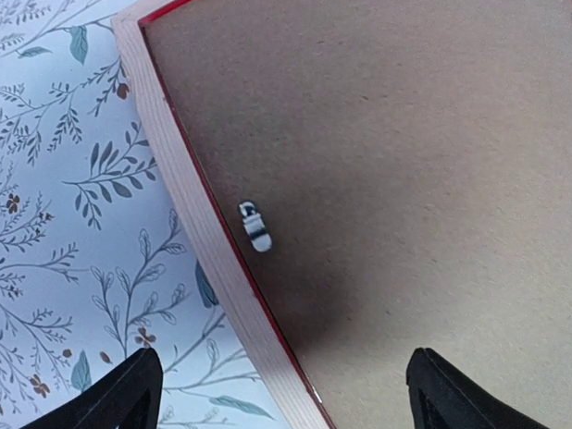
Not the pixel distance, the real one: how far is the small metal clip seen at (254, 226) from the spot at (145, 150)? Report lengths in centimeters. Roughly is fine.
Around 7 cm.
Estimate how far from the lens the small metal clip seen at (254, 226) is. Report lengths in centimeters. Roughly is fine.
Around 13 cm.
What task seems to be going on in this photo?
The gripper seems to be approaching the back of a framed board, perhaps to handle it or its metal fitting.
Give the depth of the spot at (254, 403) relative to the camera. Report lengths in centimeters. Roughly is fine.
Around 14 cm.
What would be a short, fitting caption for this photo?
Back of a framed board on floral fabric
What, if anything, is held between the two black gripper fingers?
Nothing
